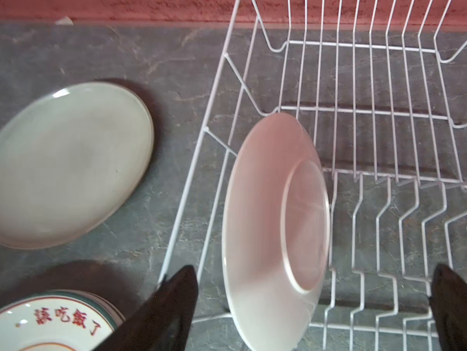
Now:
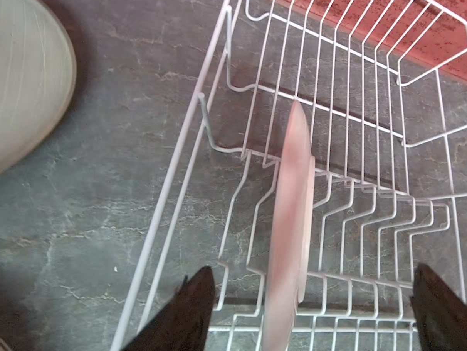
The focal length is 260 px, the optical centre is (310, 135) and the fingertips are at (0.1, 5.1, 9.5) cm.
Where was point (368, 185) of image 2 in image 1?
[407, 177]
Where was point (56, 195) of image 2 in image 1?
[151, 219]
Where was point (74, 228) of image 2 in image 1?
[163, 242]
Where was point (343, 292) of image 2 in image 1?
[390, 292]
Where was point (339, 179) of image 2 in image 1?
[371, 176]
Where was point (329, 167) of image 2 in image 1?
[357, 166]
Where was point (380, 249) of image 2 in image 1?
[428, 245]
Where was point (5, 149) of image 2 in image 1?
[121, 192]
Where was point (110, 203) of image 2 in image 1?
[183, 222]
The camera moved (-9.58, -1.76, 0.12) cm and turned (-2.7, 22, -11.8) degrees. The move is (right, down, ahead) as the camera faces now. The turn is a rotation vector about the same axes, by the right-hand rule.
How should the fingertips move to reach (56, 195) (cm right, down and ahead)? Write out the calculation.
Same point in image 1: (151, 219)
Lens distortion: small
With the camera's turn undone = (151, 219) rotated by (2.7, -22, 11.8) degrees = (-58, 178)
Shift in x = -58 − 56 = -114 px
Pixels from centre = -58 − 310 = -368 px
Depth = (focal length × move right − pixels from centre × move ahead) ÷ shift = (260 × (-9.58) − (-368) × 0.12) ÷ (-114) = (-2490.8 − (-44.16)) ÷ (-114) = -2446.64 ÷ (-114) = 21.5 cm
Right of the camera ≈ -21.1 cm
Down from the camera ≈ 4.6 cm
From the fingertips = (right, down, depth) − fingertips = (-21.1, 4.6, 21.5) − (0.1, 5.1, 9.5) = (-21.2, -0.5, 12.0) cm
Would the fingertips close on that exact spot? no
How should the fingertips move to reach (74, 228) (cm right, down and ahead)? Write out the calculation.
Same point in image 1: (163, 242)
Lens distortion: small
With the camera's turn undone = (163, 242) rotated by (2.7, -22, 11.8) degrees = (-40, 211)
Shift in x = -40 − 74 = -114 px
Pixels from centre = -40 − 310 = -350 px
Depth = (focal length × move right − pixels from centre × move ahead) ÷ shift = (260 × (-9.58) − (-350) × 0.12) ÷ (-114) = (-2490.8 − (-42)) ÷ (-114) = -2448.8 ÷ (-114) = 21.5 cm
Right of the camera ≈ -19.6 cm
Down from the camera ≈ 7.2 cm
From the fingertips = (right, down, depth) − fingertips = (-19.6, 7.2, 21.5) − (0.1, 5.1, 9.5) = (-19.7, 2.1, 12.0) cm
Would the fingertips close on that exact spot? no
